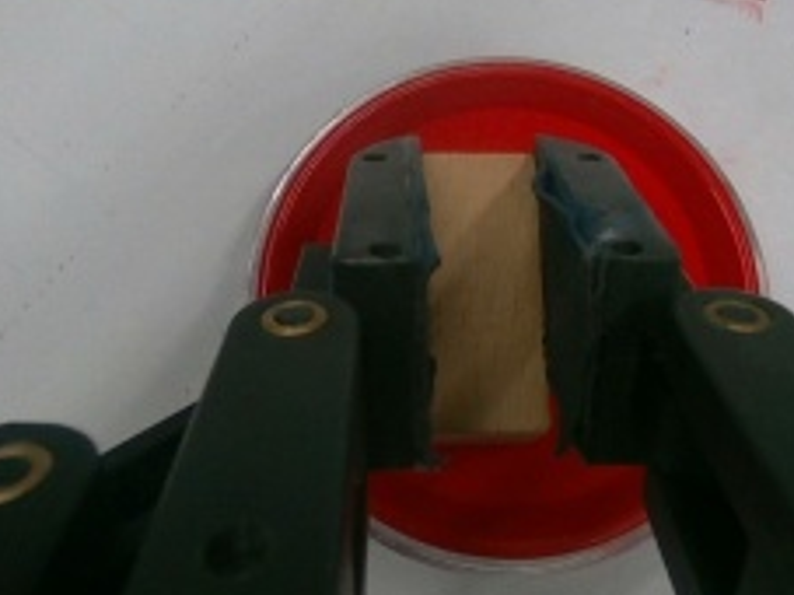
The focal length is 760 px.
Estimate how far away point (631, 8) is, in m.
0.14
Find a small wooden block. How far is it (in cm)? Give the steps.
Position in the image: (491, 295)
Endpoints: (478, 156), (493, 439)
Size in pixels = √((493 − 478)² + (439 − 156)²) = 283 px
Physical size ≈ 3.4 cm
Distance from the camera = focal length × physical size / size in pixels = 760 × 3.4 / 283 = 9.1 cm
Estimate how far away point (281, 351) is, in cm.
7.0
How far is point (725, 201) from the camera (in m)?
0.12
